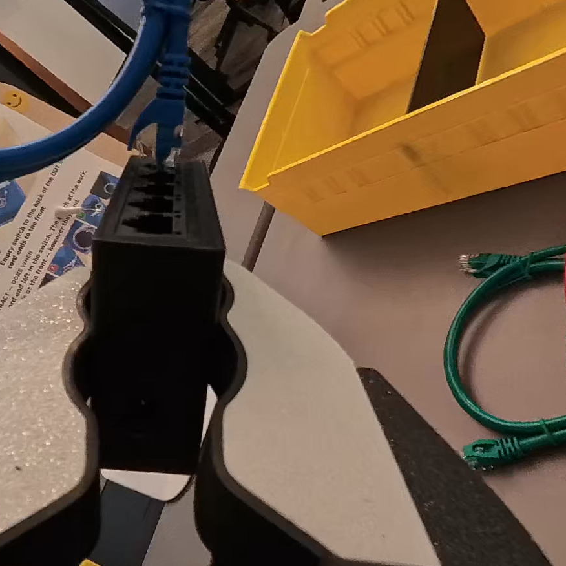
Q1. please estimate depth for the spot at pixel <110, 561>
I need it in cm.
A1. ~46.9 cm

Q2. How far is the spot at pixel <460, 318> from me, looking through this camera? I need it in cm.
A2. ~37.5 cm

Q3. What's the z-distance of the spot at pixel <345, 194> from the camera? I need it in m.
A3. ~0.464 m

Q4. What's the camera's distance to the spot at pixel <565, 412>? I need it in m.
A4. ~0.323 m

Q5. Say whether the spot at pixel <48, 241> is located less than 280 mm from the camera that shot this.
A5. No

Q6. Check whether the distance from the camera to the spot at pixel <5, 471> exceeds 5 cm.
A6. Yes

